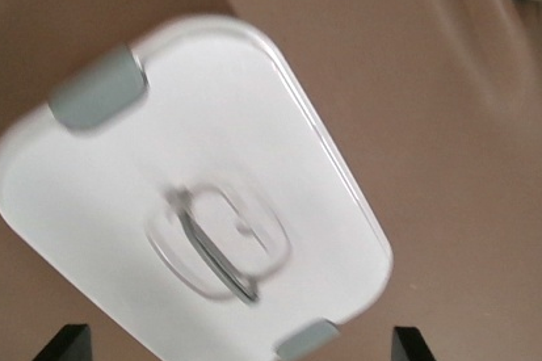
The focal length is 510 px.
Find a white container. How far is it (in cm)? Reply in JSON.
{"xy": [180, 181], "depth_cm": 38.7}
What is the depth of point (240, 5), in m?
0.486
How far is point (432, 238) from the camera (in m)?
0.682
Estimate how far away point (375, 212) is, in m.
0.638
